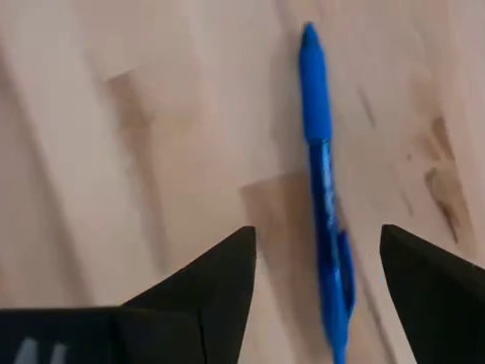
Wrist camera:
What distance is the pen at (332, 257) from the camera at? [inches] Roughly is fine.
5 inches
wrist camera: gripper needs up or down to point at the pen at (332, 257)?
Down
